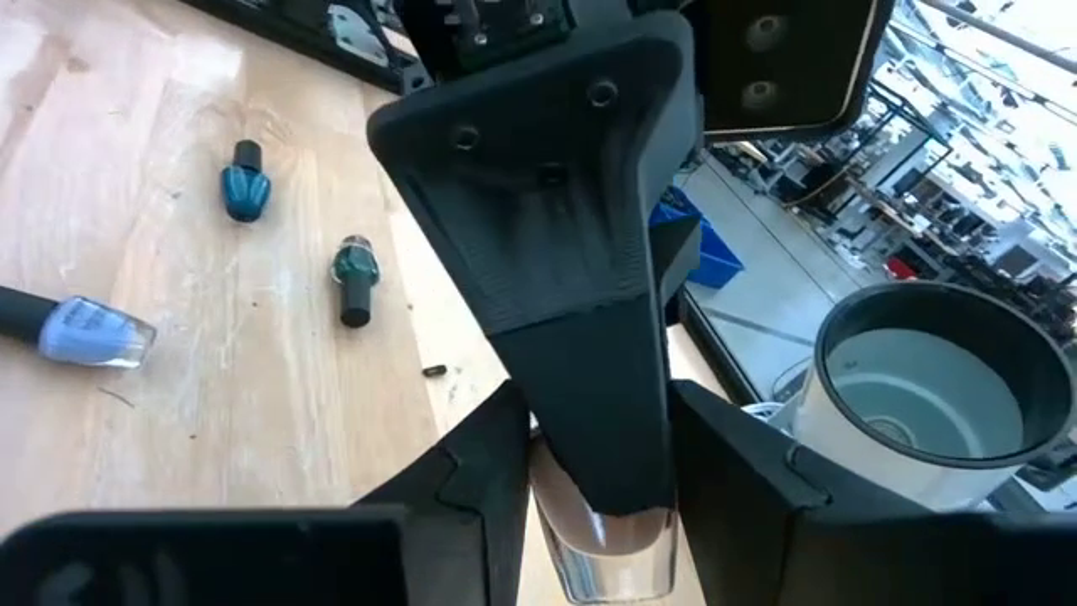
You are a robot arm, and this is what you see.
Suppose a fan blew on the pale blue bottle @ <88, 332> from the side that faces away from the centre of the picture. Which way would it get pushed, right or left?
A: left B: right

B: right

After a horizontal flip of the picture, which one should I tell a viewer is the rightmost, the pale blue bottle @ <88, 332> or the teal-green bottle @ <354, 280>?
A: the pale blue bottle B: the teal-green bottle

A: the pale blue bottle

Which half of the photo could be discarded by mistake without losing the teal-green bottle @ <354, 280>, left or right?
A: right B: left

A: right

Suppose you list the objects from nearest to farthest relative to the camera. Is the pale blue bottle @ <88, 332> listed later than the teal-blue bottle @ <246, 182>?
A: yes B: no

B: no

